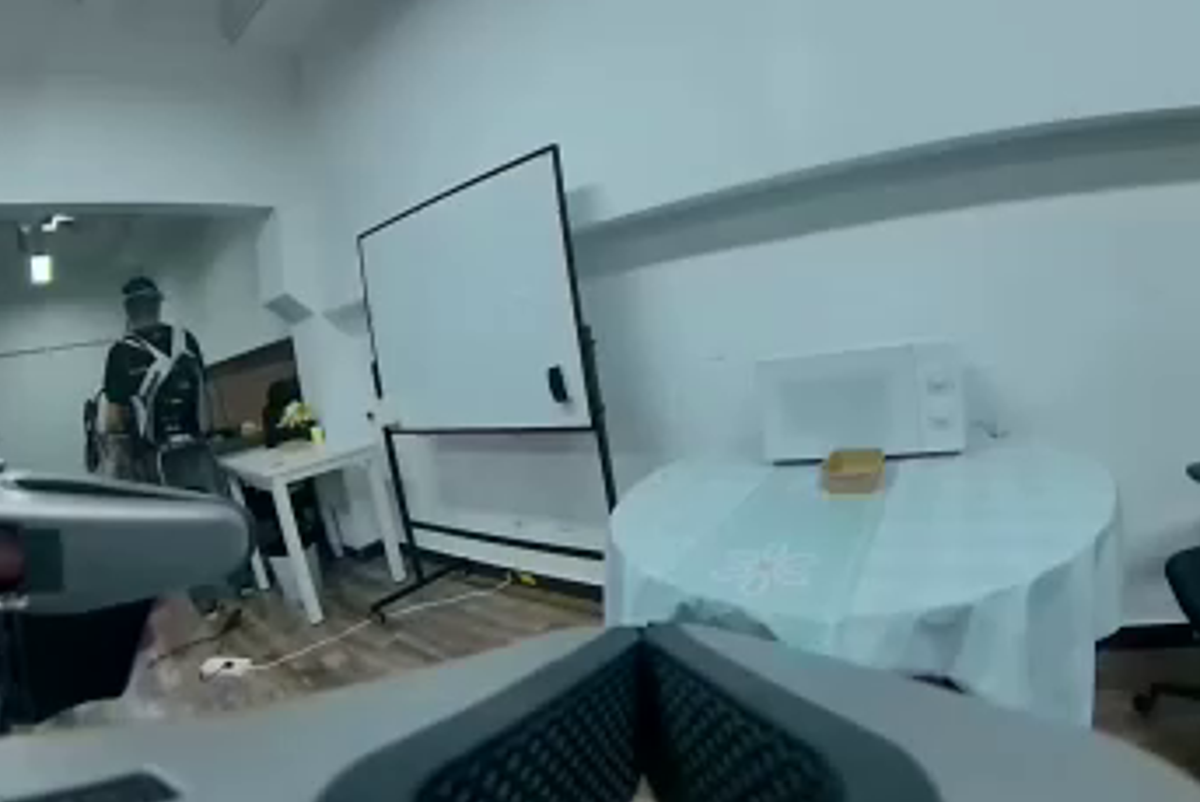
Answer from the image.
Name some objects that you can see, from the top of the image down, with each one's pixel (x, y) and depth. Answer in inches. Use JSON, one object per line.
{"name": "whiteboard", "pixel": [470, 299], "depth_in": 71.5}
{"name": "white microwave", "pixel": [907, 397], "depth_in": 42.9}
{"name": "white desk", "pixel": [278, 467], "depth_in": 83.8}
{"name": "brown box", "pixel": [851, 471], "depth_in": 42.5}
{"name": "white desk", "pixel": [995, 572], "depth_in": 23.8}

